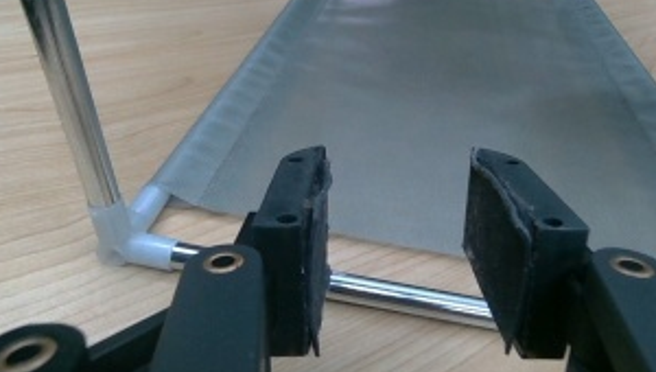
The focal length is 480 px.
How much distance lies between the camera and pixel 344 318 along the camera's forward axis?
6.63 inches

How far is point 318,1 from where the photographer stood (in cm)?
39.3

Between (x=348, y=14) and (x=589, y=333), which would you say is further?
(x=348, y=14)

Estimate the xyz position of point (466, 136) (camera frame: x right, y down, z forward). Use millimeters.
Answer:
(77, -27, 257)

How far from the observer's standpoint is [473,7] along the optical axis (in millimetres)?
412

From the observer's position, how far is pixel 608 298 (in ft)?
0.193

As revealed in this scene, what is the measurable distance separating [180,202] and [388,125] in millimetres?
117

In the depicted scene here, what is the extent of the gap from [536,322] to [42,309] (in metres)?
0.157

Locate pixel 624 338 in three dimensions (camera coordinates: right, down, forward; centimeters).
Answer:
(3.4, 1.7, 5.3)

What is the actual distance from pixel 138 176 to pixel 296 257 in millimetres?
162

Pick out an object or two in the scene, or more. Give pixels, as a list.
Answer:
- mesh bottom shelf (455,71)

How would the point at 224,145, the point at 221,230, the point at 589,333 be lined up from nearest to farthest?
the point at 589,333 < the point at 221,230 < the point at 224,145

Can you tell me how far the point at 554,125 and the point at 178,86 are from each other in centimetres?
22.1

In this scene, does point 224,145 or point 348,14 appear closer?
point 224,145

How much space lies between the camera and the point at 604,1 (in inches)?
18.28

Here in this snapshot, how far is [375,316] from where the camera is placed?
170 mm

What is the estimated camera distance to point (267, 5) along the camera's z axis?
0.381m

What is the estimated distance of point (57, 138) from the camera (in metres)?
0.232
